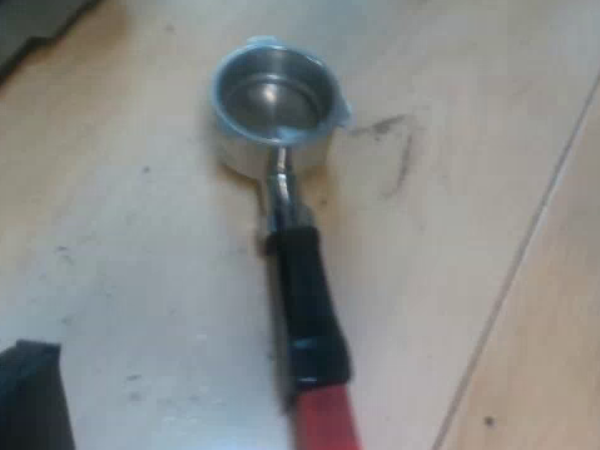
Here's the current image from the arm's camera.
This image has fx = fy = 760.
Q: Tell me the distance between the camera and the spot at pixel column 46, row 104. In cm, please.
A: It's roughly 36.4 cm from the lens.
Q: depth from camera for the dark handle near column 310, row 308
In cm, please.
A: That's 31.2 cm.
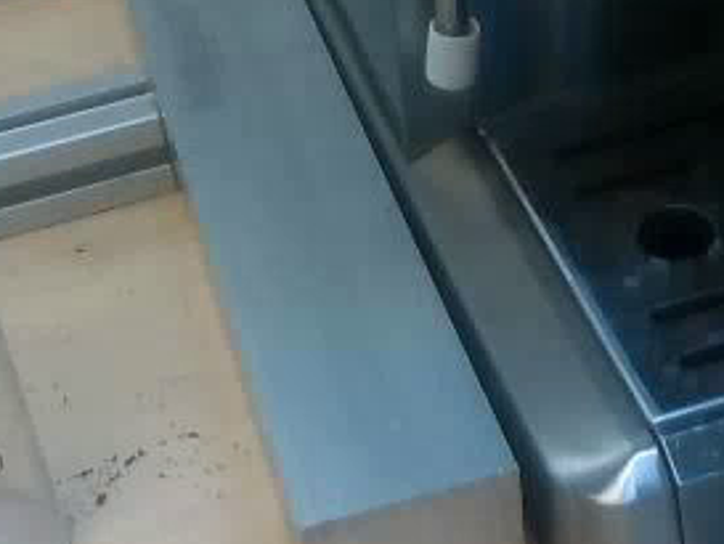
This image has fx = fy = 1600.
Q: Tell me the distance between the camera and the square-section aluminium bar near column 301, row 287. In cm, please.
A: It's roughly 40.6 cm from the lens.
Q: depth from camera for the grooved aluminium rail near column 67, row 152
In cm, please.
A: That's 49.8 cm.
